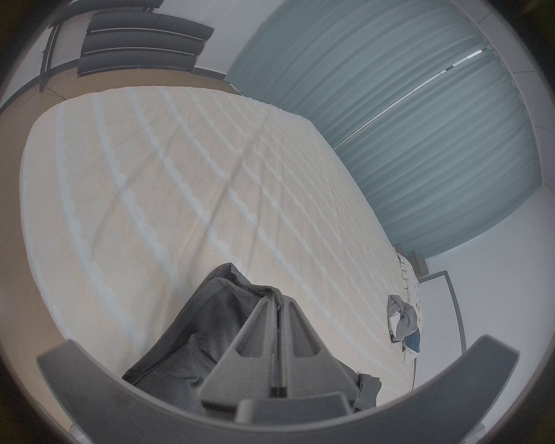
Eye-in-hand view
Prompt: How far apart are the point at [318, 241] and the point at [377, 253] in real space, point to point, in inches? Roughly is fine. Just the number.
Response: 23

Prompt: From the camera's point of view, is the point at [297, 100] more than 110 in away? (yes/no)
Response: no

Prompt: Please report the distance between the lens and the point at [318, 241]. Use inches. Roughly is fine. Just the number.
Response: 15

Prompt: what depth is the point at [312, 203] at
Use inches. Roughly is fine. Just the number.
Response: 17

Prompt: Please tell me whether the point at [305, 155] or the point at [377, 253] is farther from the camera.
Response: point at [377, 253]

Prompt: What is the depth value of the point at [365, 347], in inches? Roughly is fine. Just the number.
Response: 12

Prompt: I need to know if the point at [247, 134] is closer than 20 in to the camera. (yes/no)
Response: yes

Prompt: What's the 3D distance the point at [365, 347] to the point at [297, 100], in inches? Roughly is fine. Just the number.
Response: 77

